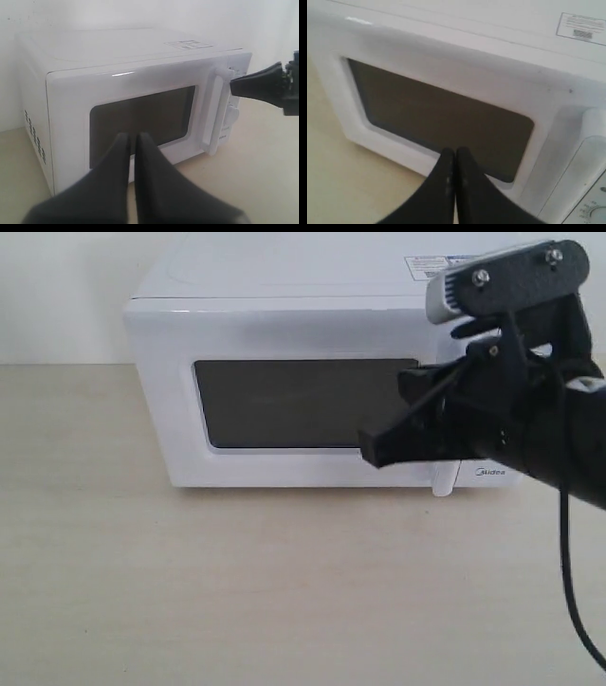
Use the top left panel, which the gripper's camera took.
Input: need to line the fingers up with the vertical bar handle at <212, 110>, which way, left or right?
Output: right
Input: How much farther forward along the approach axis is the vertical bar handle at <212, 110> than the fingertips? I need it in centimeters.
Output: 36.6
